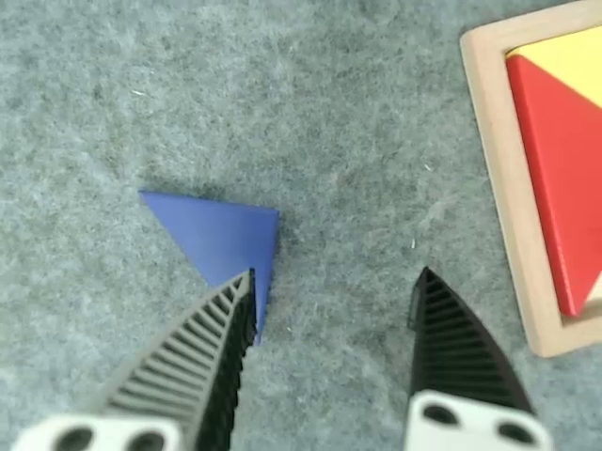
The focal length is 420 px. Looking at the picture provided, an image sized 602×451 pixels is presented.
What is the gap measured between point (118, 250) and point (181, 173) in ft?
0.116

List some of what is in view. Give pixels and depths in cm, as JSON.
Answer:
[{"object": "dark blue triangle", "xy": [222, 239], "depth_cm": 14.4}]

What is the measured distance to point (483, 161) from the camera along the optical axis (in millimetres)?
159

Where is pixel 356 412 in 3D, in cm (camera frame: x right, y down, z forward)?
(2.1, 7.0, 16.1)

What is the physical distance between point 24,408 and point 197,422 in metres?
0.116

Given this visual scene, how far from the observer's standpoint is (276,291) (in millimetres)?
156

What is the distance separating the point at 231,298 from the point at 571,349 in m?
0.129

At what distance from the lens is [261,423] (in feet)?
0.521

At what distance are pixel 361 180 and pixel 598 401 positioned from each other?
0.130 metres

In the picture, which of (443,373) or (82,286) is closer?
(443,373)

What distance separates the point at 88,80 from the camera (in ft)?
0.486

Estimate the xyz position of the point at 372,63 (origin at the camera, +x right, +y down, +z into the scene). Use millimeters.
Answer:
(26, -59, 154)

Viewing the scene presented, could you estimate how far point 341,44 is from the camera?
153 millimetres

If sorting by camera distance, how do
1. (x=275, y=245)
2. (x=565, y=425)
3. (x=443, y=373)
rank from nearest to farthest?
1. (x=443, y=373)
2. (x=275, y=245)
3. (x=565, y=425)

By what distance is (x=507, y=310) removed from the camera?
0.164m

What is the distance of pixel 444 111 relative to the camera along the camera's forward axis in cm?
15.7

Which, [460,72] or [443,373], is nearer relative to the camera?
[443,373]

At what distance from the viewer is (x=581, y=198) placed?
0.153 meters
